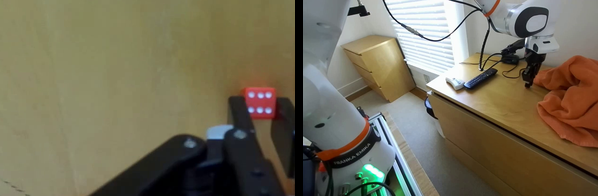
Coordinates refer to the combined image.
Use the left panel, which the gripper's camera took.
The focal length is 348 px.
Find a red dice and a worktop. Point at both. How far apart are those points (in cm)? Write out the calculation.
Red dice: pixel (260, 102), depth: about 17.1 cm
Worktop: pixel (126, 31), depth: about 17.2 cm
Gap in the image plane: about 7.5 cm
Depth gap = 17.2 - 17.1 = 0.1 cm
Total distance = sqrt(gap in the image plane^2 + depth gap^2) = sqrt(7.5^2 + 0.1^2) = 7.5 cm
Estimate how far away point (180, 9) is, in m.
0.168
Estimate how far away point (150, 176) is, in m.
0.101
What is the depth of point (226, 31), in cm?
17.1
